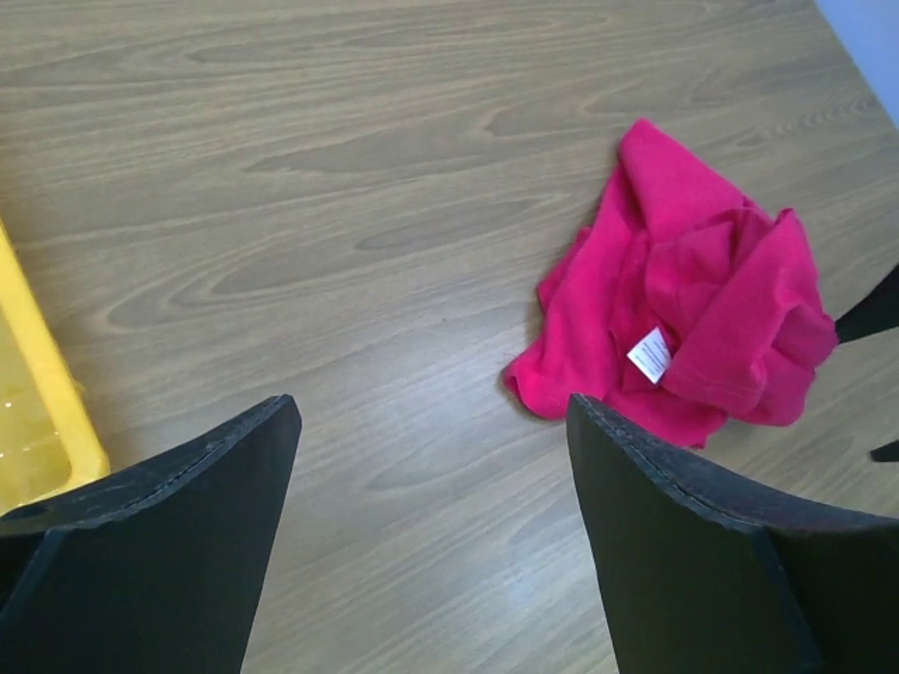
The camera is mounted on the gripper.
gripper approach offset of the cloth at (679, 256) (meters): 0.187
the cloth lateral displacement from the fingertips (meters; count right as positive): 0.153
